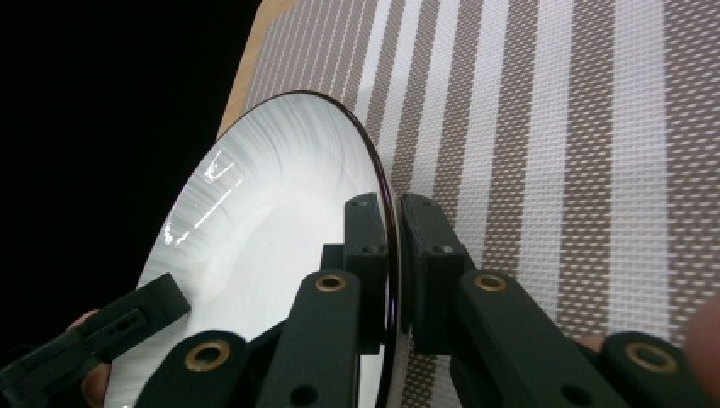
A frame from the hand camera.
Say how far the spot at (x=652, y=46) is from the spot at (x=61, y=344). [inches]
about 9.2 inches
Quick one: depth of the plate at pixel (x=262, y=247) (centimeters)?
about 19.4 centimeters
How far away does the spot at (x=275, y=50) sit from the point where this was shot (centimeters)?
about 29.4 centimeters
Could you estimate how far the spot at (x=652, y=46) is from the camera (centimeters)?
about 9.9 centimeters
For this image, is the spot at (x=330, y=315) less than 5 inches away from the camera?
yep
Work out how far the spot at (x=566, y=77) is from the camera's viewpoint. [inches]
about 4.5 inches
